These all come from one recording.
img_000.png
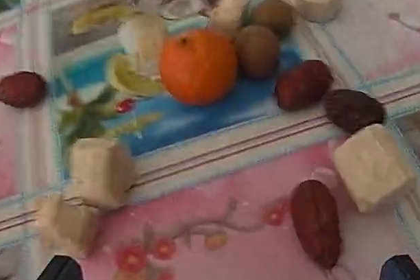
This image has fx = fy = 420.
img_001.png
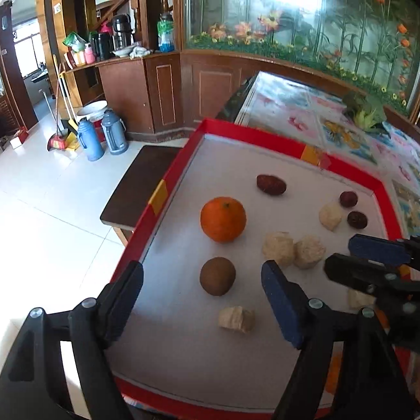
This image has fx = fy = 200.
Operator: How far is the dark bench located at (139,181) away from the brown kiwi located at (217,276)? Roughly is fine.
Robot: around 20 in
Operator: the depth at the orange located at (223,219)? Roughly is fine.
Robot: around 5 in
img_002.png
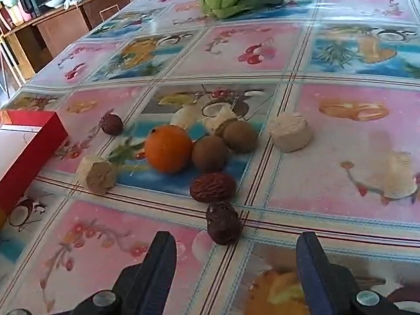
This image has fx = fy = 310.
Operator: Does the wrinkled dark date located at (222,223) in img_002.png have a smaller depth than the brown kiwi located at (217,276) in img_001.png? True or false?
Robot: false
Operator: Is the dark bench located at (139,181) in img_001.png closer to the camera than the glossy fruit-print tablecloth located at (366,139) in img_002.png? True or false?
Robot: false
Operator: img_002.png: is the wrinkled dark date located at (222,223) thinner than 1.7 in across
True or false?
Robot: true
